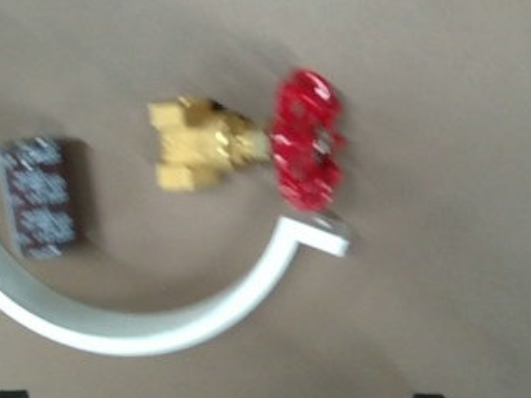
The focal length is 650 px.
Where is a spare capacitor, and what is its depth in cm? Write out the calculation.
Location: (42, 196)
Opposite edges: (29, 139), (50, 258)
Apparent span = sqrt((50 - 29)^2 + (258 - 139)^2) = 121 px
True span: about 4.9 cm
Distance from the camera = focal length * true span / apparent span = 650 * 4.9 / 121 = 26.3 cm
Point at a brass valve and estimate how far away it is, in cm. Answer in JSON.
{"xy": [241, 143], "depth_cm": 24.2}
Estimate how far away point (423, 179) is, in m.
0.262
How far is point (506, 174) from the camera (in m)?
0.257
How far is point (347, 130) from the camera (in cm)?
26.1
